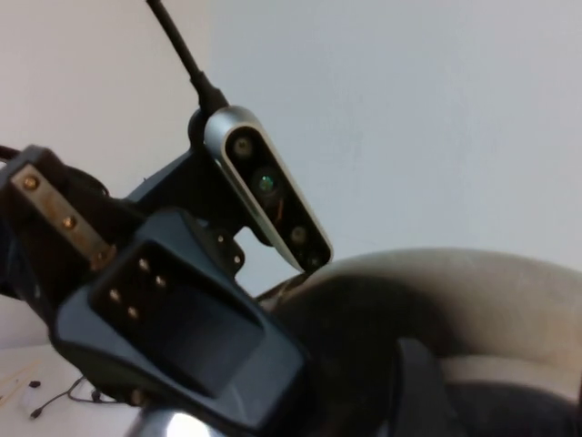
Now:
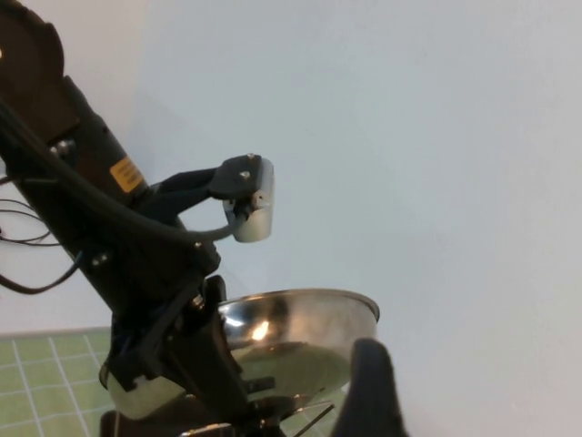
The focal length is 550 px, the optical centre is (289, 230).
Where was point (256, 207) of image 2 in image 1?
moved
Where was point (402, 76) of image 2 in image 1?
[448, 173]
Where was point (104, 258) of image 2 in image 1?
moved
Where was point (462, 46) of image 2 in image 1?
[499, 133]
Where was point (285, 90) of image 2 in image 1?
[341, 208]
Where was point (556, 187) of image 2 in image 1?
out of view
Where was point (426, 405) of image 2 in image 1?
out of view
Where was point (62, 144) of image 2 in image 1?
moved
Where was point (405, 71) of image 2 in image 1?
[450, 167]
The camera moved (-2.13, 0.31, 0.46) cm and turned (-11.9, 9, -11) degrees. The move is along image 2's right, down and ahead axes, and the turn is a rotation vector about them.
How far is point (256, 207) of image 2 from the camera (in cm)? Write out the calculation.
Match in image 1: it moved, so can't triangulate
Estimated depth ≈ 31.1 cm
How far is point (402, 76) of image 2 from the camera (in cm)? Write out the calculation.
Match in image 1: (448, 173)
Lens distortion: small
Without the rotation = (448, 173) rotated by (11.9, -9, 11) degrees = (381, 82)
Parallax in x = 381 − 402 = -21 px
Pixels from centre = 381 − 289 = 92 px
Depth = (focal length × move right − pixels from centre × move ahead) / parallax = (550 × (-2.13) − 92 × 0.46) / (-21) = (-1171.5 − 42.32) / (-21) = -1213.82 / (-21) = 57.8 cm
